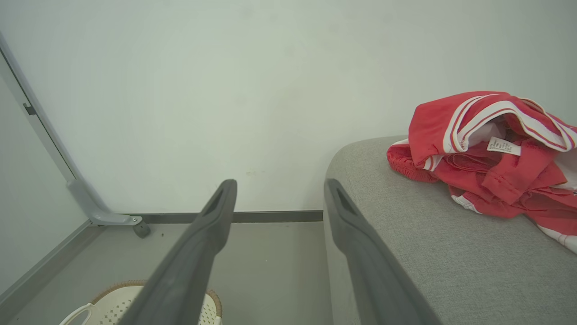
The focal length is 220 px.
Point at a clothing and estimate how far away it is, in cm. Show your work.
Pixel: (491, 158)
Edge pixels: (477, 212), (524, 98)
Apparent size = sqrt((524 - 477)**2 + (212 - 98)**2) = 123 px
Actual size ~ 14.1 cm
Depth = focal length * actual size / apparent size = 220 * 14.1 / 123 = 25.2 cm
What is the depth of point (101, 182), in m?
0.784
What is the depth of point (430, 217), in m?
0.286
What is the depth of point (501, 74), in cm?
48.8
